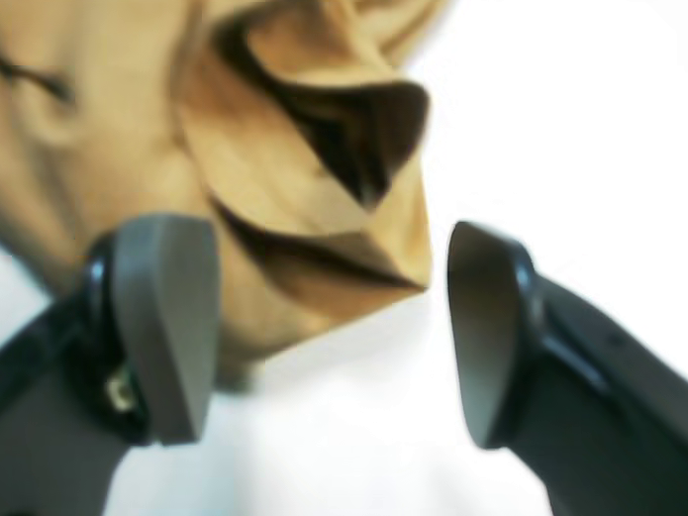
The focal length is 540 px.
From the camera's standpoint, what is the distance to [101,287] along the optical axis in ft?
0.261

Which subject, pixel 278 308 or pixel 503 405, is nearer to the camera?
pixel 503 405

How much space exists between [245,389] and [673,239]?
14.9 centimetres

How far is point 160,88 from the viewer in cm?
16.4

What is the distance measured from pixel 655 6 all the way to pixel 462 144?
0.304 feet

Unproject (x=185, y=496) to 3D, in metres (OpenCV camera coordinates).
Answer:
(-0.047, 0.071, 0.155)

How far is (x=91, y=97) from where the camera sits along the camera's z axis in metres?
0.158

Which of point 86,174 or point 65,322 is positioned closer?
point 65,322

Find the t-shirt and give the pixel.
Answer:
(309, 187)

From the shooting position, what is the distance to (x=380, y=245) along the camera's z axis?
0.153 meters

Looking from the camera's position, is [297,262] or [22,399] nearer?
[22,399]

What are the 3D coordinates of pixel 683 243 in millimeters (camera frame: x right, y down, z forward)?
(113, -5, 183)

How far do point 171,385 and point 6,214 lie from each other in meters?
0.118

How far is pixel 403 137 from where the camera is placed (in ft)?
0.544

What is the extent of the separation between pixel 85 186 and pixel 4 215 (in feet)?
0.109

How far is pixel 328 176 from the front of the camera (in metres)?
0.174

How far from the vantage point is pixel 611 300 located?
0.178m

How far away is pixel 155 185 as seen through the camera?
0.159m
